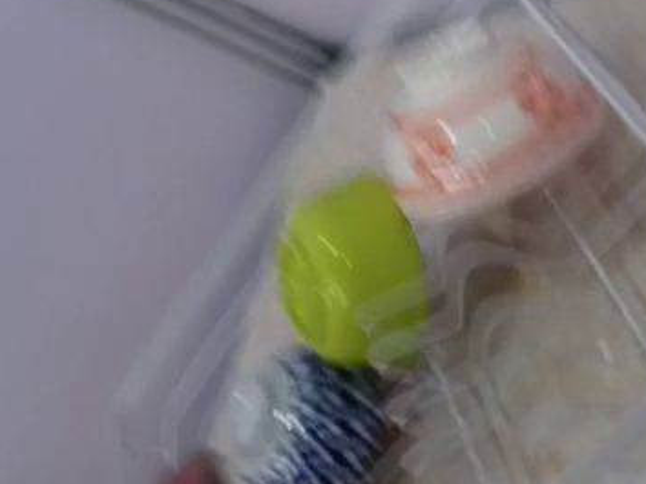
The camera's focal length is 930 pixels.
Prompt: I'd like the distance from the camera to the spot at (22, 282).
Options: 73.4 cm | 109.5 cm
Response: 73.4 cm

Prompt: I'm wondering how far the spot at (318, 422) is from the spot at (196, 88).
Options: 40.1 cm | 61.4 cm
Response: 40.1 cm

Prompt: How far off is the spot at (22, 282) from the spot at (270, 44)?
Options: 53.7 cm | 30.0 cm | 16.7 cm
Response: 30.0 cm

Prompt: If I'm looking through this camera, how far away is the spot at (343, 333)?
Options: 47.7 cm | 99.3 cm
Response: 47.7 cm

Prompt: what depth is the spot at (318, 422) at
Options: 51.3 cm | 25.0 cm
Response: 51.3 cm

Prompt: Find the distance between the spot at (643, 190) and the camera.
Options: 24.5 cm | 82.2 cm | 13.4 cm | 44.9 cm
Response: 44.9 cm

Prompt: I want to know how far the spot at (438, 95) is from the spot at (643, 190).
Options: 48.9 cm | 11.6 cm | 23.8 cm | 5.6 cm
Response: 11.6 cm

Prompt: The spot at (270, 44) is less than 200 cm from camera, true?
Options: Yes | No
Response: Yes

